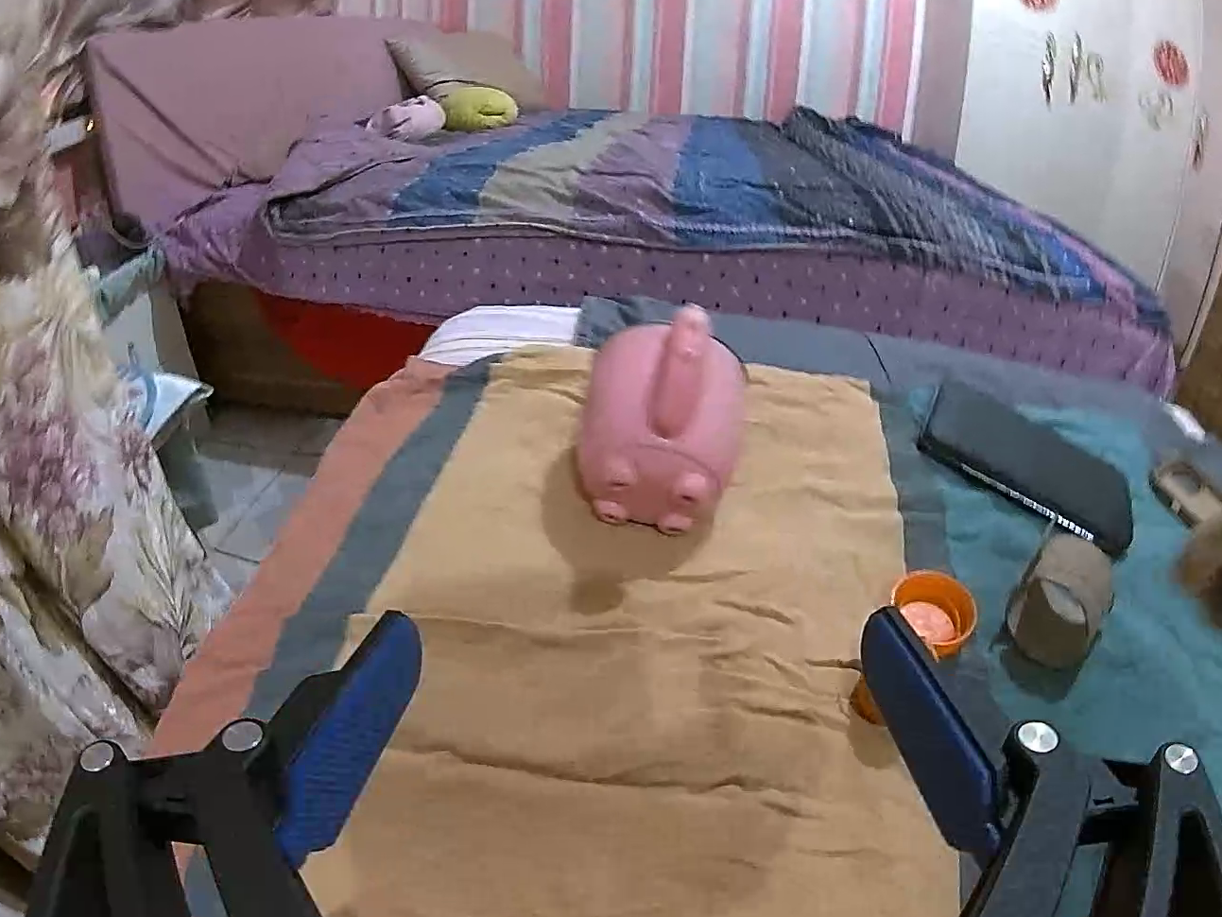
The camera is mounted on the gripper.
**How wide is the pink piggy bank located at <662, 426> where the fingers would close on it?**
6.8 centimetres

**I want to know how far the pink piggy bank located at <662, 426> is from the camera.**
22.8 centimetres

